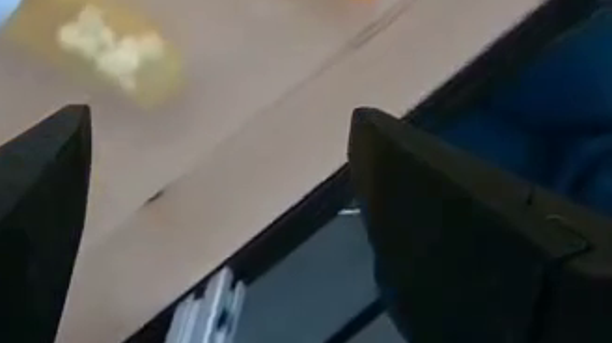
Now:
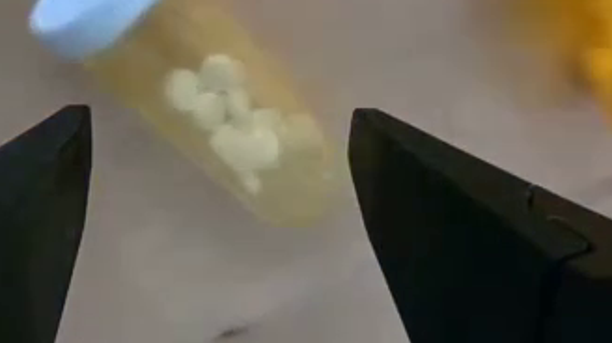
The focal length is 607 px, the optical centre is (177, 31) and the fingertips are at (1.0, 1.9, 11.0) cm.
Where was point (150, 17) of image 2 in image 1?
out of view
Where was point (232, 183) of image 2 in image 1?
[119, 87]
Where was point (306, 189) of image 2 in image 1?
[169, 81]
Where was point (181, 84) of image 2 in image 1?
[68, 33]
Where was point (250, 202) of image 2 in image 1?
[134, 96]
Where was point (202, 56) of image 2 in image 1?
[76, 13]
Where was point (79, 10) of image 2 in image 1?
out of view
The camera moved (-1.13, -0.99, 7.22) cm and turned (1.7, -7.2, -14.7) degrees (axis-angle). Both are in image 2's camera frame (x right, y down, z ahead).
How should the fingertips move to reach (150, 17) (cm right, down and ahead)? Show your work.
Match in image 1: out of view, so can't triangulate
Estimated depth ≈ 11.3 cm
Right of the camera = (x − centre x) × depth ÷ focal length = (150 − 177) × 11.3 ÷ 607 = -0.5 cm
Down from the camera = (y − centre y) × depth ÷ focal length = (17 − 31) × 11.3 ÷ 607 = -0.3 cm
From the fingertips = (right, down, depth) − fingertips = (-0.5, -0.3, 11.3) − (1.0, 1.9, 11.0) = (-1.5, -2.2, 0.3) cm
Would closing now pinch that exact spot? no
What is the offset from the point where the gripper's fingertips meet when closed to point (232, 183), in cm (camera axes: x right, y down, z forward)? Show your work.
Match in image 1: (119, 87)
Lens distortion: small
Corrected for the turn = (119, 87) rotated by (-1.7, 7.2, 14.7) degrees = (180, 98)
Parallax in y = 98 − 183 = -85 px
Pixels from centre = 98 − 31 = 67 px
Depth = (focal length × move down − pixels from centre × move ahead) ÷ parallax = (607 × (-0.99) − 67 × 7.22) ÷ (-85) = (-600.93 − 483.74) ÷ (-85) = -1084.67 ÷ (-85) = 12.8 cm
Right of the camera = (x − centre x) × depth ÷ focal length = (232 − 177) × 12.8 ÷ 607 = 1.2 cm
Down from the camera = (y − centre y) × depth ÷ focal length = (183 − 31) × 12.8 ÷ 607 = 3.2 cm
From the fingertips = (right, down, depth) − fingertips = (1.2, 3.2, 12.8) − (1.0, 1.9, 11.0) = (0.2, 1.3, 1.8) cm
Would closing now pinch that exact spot? no
